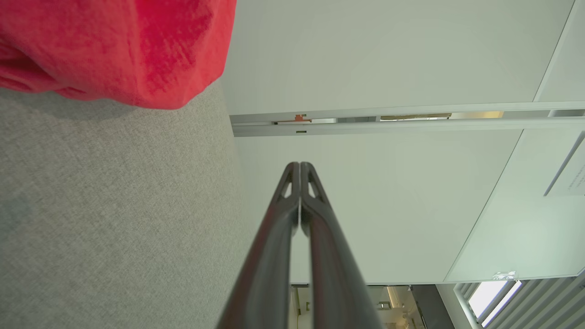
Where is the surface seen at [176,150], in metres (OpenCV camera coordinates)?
(-0.125, -0.007, 0.237)

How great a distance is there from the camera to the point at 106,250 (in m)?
0.15

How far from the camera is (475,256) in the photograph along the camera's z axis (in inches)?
40.10

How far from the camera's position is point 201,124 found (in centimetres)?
29.6

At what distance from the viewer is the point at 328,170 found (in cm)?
83.7

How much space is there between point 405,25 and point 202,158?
63.3cm

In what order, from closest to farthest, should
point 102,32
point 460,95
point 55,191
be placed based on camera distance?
point 102,32 → point 55,191 → point 460,95

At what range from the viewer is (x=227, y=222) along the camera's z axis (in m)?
0.37

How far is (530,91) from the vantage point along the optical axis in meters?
0.66

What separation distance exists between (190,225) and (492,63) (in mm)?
866

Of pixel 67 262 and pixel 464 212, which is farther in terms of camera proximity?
pixel 464 212

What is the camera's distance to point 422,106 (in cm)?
70.5

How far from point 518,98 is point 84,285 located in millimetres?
1036

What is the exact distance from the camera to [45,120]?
4.66 inches

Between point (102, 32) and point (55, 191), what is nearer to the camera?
point (102, 32)

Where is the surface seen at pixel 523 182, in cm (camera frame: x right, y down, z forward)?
(91.6, 10.5, 85.2)

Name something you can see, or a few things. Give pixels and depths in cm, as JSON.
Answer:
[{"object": "garment", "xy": [114, 50], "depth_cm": 10.4}]

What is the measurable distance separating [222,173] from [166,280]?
0.17 m
